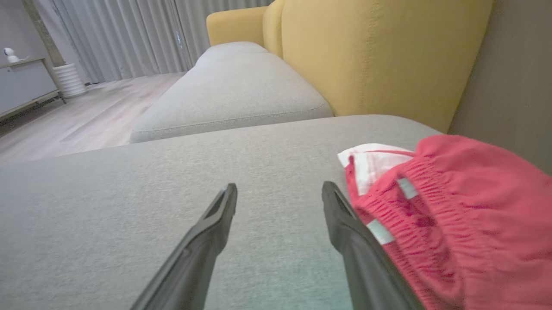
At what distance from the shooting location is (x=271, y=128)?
37.4 cm

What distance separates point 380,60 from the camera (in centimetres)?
45.7

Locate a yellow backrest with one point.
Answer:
(371,55)

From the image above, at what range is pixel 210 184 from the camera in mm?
234

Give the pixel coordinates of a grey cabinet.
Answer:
[24, 84]

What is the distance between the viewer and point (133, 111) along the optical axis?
5.867 feet

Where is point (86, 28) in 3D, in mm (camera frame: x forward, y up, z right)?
(2764, 1988, -2610)

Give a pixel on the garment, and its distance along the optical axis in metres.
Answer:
(452,215), 0.112 metres

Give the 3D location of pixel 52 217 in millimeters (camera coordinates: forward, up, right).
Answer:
(208, -47, -231)

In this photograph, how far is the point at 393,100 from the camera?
1.650 ft

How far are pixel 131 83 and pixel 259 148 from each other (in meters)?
3.412

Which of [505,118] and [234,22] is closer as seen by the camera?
[505,118]

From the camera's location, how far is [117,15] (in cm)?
275.2

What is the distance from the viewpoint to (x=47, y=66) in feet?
6.876

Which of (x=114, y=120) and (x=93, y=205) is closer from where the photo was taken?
(x=93, y=205)

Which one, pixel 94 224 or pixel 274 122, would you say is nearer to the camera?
pixel 94 224

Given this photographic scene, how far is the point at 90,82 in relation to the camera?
123.59 inches

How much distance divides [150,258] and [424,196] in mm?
197

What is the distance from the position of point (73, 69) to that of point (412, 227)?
3.624 metres

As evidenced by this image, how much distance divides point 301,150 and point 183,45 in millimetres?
3591
